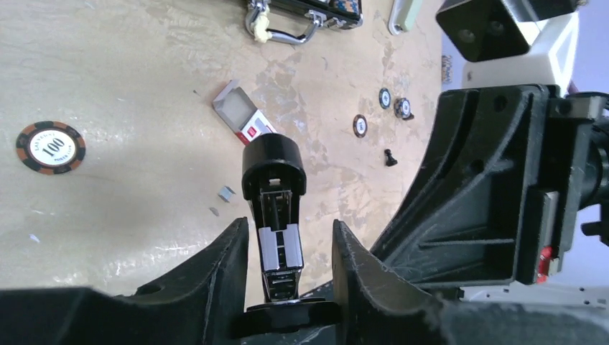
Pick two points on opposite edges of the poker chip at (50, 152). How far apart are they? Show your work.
Actual size ≈ 4.0 cm
Opposite edges: (50, 121), (50, 174)
Size in the image = 174 − 121 = 53 px
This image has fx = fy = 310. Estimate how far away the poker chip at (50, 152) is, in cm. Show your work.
Depth = focal length × actual size / size in the image = 310 × 4.0 / 53 = 23.4 cm
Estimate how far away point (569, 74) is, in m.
0.151
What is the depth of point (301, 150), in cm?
42.6
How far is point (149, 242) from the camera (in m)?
0.284
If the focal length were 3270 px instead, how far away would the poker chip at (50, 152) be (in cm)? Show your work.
Depth = focal length × actual size / size in the image = 3270 × 4.0 / 53 = 246.8 cm
